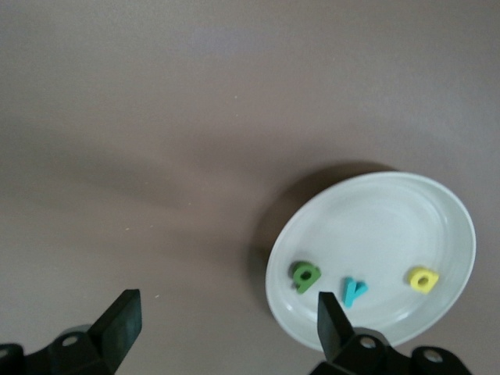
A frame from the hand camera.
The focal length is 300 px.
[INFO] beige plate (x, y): (375, 234)
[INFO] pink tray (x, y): Not visible.
